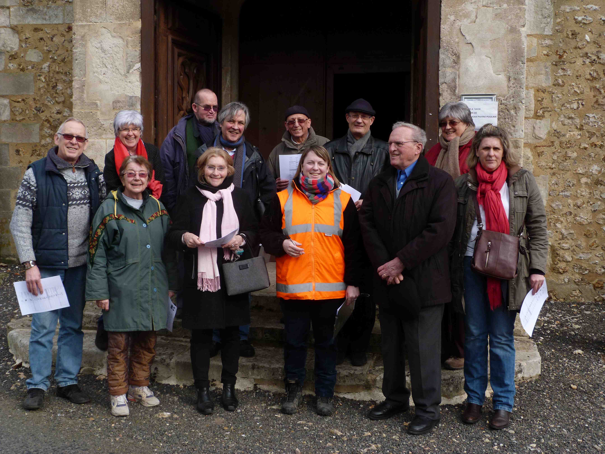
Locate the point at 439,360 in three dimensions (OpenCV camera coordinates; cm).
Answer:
(77, 75, 313)

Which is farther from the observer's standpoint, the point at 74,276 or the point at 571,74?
the point at 571,74

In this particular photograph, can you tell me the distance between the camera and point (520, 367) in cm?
379

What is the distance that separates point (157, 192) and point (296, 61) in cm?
427

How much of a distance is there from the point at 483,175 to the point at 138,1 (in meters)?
3.39

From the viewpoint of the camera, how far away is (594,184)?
5789 mm

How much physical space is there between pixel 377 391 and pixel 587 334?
2.44 metres

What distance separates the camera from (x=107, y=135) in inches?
193

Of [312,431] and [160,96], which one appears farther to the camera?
[160,96]

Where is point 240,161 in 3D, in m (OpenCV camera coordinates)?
(-0.42, -0.44, 3.81)

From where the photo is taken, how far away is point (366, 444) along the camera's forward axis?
300cm

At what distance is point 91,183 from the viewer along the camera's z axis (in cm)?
352

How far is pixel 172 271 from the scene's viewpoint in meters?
3.45

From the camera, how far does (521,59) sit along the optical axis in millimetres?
4340

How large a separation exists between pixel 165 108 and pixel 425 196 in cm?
289

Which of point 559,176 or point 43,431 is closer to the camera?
point 43,431

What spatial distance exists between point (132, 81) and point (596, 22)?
15.2 feet

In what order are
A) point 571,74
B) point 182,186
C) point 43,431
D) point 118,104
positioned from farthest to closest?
point 571,74
point 118,104
point 182,186
point 43,431

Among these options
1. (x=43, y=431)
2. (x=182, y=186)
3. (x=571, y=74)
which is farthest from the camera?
(x=571, y=74)

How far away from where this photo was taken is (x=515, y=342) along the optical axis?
165 inches

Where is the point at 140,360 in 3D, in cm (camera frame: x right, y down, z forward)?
(-101, 83, 347)

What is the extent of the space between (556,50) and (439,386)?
13.8ft

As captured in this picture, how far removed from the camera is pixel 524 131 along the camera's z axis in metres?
5.85
